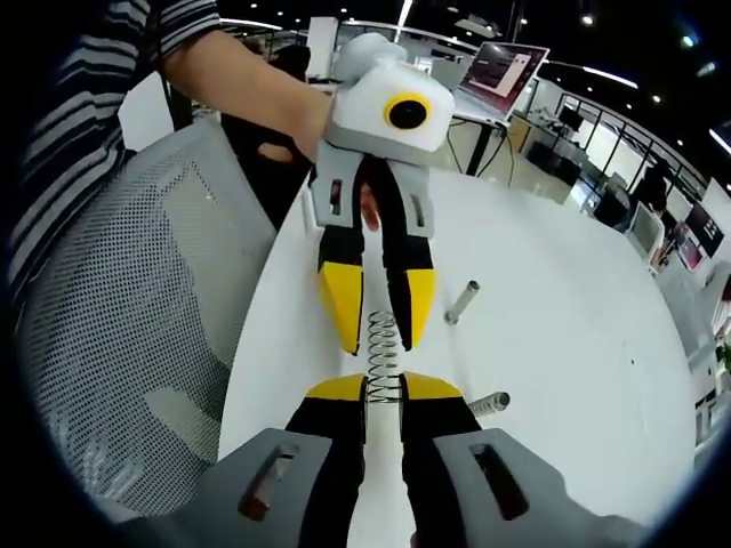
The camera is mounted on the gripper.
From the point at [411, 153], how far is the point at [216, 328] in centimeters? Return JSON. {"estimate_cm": 22.9}
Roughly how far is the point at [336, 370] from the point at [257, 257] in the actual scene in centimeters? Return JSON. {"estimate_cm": 16.3}
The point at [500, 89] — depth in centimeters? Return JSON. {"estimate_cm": 42.6}
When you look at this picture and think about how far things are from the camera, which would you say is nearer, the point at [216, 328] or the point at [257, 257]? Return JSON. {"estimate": "point at [216, 328]"}
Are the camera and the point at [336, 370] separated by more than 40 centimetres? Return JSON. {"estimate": false}
